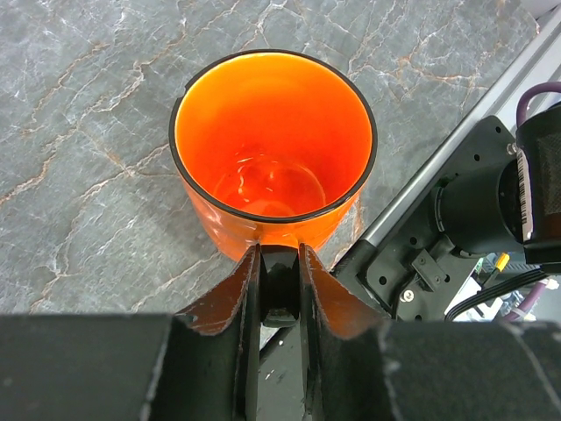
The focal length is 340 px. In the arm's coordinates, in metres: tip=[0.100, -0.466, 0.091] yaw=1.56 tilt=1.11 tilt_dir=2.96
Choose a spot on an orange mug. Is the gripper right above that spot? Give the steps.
Orange mug: pixel (273, 131)
Spot straight below the gripper: (281, 254)
Offset right in the image ≈ 0.005 m (measured in the arm's xy plane; from this camera angle, the point appears left of the landing spot)
Offset up in the image ≈ 0.072 m
Image right, in the arm's axes = (cos(yaw), sin(yaw)) = (cos(1.56), sin(1.56)) = (0.011, 1.000)
Image up, in the arm's axes = (-sin(yaw), cos(yaw)) = (-1.000, 0.011)
Move = offset right * image right + offset up * image up = 0.005 * (0.011, 1.000) + 0.072 * (-1.000, 0.011) = (-0.072, 0.006) m
New position = tip + move = (0.100, -0.466) + (-0.072, 0.006) = (0.028, -0.460) m
Distance to move = sqrt((-0.072)^2 + 0.006^2) = 0.072 m
Lined up (within 0.02 m)? 0.072 >= 0.02, so no
